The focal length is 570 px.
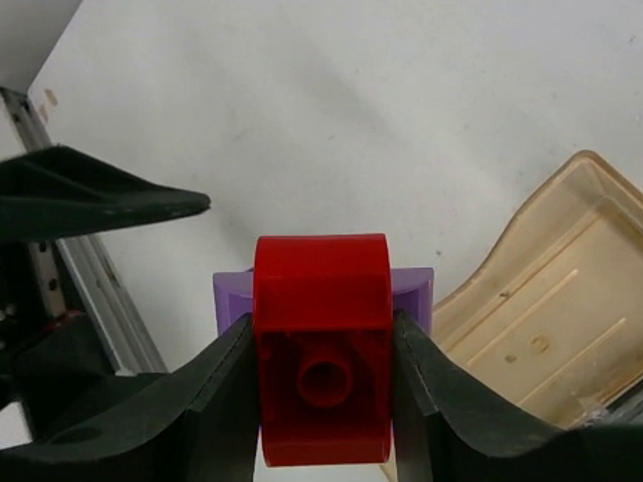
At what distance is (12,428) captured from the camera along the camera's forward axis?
1.760 ft

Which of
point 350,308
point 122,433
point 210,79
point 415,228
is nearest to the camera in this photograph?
point 122,433

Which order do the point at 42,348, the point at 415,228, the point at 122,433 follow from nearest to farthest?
the point at 122,433 < the point at 42,348 < the point at 415,228

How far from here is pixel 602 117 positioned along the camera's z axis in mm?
280

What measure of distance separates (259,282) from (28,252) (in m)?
0.181

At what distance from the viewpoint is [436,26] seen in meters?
0.341

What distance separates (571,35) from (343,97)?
143mm

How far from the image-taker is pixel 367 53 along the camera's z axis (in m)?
0.368

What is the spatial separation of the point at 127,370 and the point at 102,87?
0.262 metres

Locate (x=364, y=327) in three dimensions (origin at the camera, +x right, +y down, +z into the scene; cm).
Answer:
(1.0, 1.9, 12.7)

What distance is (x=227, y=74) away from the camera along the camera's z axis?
44.1 centimetres

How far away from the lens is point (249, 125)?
0.419m

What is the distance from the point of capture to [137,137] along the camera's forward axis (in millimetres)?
493

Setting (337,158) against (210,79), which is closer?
(337,158)

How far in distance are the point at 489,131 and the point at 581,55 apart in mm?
60

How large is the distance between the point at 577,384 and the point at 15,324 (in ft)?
0.862

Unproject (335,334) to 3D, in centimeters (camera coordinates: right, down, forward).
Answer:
(0.3, 2.1, 13.1)

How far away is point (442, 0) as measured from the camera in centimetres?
34.2

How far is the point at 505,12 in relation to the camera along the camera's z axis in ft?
1.042

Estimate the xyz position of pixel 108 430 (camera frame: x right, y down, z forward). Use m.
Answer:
(-0.028, 0.025, 0.077)

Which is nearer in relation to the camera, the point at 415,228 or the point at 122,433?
the point at 122,433

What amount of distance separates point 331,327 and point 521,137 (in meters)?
0.218

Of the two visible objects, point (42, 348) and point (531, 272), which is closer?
point (42, 348)
